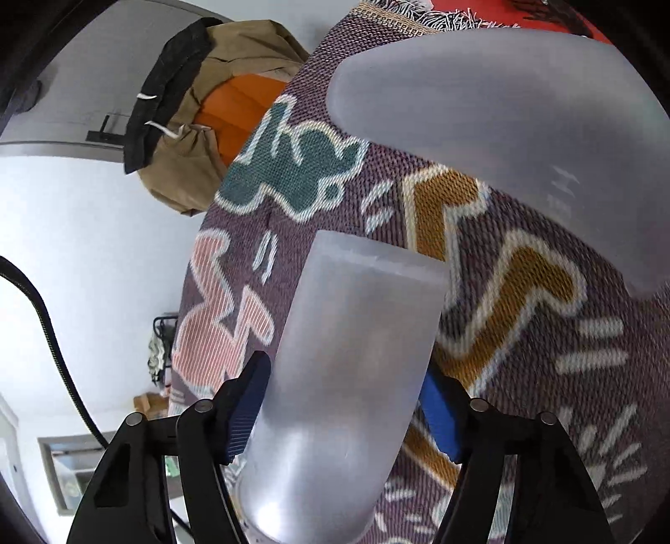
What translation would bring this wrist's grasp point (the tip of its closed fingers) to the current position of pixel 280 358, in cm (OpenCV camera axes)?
(-2.6, -0.7, -2.5)

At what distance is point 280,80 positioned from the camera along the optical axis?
0.471 m

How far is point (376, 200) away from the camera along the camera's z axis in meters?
0.143

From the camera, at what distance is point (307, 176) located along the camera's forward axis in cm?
17.4

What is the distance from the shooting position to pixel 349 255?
0.342 feet

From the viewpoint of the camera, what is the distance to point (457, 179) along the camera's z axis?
0.370 feet

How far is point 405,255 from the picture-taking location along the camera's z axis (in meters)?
0.101

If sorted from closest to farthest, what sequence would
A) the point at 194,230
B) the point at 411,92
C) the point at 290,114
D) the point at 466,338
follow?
the point at 411,92 < the point at 466,338 < the point at 290,114 < the point at 194,230

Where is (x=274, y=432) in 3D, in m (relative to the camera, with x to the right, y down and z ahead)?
(-0.027, 0.061, 0.095)

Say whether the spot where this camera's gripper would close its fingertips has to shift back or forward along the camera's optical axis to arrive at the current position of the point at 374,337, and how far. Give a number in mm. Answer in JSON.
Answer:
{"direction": "back", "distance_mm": 32}

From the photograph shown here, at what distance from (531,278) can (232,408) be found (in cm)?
13.2

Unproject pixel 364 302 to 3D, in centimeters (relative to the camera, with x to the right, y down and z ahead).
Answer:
(1.0, 0.6, 10.0)

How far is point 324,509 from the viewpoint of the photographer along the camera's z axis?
81 millimetres

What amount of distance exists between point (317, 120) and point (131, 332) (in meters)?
2.025

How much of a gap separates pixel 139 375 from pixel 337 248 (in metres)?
2.478

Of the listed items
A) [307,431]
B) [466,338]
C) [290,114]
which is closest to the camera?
[307,431]

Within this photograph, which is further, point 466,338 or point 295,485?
point 466,338

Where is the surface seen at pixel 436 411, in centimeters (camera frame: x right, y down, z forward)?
(3.6, 4.5, 8.3)

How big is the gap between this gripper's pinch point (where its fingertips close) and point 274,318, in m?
0.090

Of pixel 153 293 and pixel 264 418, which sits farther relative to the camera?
pixel 153 293

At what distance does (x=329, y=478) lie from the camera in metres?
0.086

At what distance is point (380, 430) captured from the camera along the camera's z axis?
91 millimetres

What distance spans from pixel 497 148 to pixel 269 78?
2.148ft

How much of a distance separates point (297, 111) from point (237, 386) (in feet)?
0.604

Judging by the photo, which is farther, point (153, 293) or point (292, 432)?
point (153, 293)

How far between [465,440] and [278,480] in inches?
3.08

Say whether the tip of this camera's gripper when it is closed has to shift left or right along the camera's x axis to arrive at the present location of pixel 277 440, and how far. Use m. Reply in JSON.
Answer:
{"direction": "left", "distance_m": 0.027}
